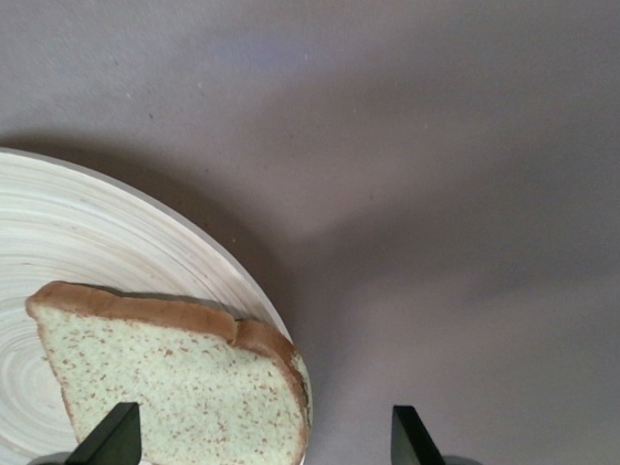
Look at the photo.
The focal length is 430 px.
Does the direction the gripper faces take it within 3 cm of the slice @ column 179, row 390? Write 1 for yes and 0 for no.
0

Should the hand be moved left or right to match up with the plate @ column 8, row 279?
The plate @ column 8, row 279? left.

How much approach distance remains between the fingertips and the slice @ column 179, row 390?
It's 4.8 cm.

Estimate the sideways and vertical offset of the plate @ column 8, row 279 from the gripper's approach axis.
It's 13.9 cm left and 4.2 cm up in the gripper's frame.

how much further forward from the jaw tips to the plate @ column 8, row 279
Around 6.2 cm to go.

